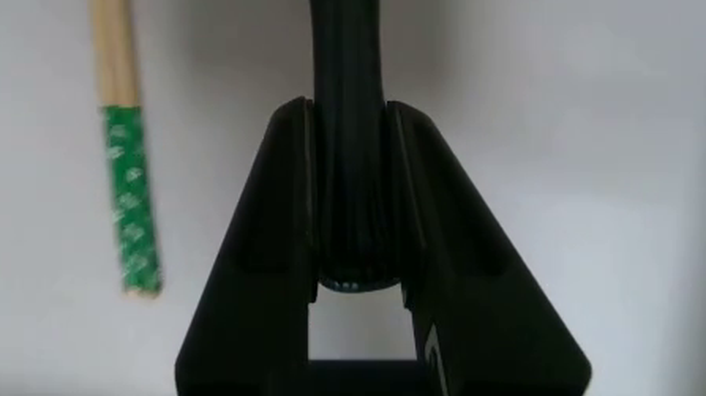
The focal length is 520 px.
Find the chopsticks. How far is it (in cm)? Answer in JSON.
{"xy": [112, 85], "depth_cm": 19.5}
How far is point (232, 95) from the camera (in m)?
0.20
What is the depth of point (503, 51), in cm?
18.9
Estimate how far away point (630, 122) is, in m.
0.19
